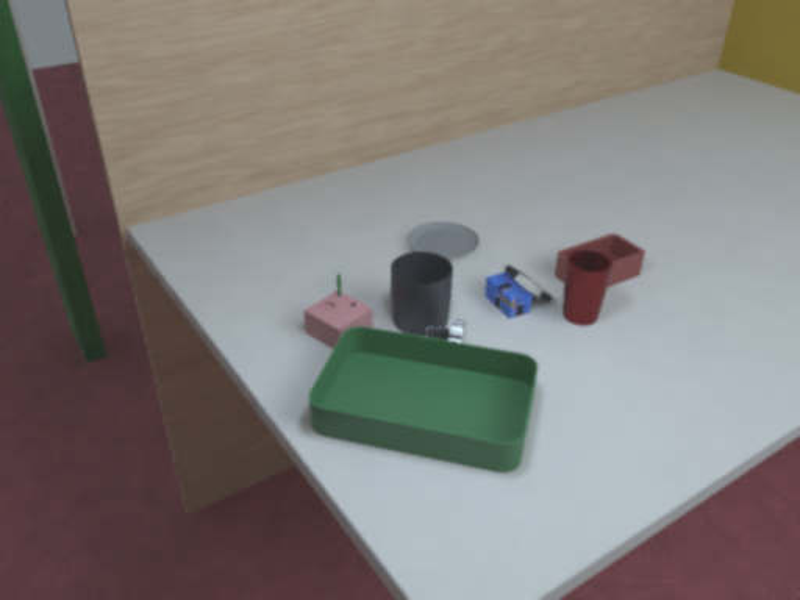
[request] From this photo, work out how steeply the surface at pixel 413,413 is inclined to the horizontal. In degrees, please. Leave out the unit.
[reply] 0
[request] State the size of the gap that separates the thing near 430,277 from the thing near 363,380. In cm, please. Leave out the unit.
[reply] 5.7
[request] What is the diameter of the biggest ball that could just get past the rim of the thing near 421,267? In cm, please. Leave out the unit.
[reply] 9.1
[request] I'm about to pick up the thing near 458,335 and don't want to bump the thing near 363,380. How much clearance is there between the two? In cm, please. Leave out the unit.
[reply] 2.2
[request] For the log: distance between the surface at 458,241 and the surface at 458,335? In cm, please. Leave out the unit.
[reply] 33.3
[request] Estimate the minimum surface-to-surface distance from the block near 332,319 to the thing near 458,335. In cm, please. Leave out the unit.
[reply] 8.7
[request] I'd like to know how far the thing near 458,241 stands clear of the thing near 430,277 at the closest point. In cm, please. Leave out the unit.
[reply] 12.8
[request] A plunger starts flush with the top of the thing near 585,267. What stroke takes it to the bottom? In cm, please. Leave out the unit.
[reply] 9.8
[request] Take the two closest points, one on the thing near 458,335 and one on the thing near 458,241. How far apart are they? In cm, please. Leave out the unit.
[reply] 21.7
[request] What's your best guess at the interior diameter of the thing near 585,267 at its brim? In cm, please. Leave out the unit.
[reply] 6.0
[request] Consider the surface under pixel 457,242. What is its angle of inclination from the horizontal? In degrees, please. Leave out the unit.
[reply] 0
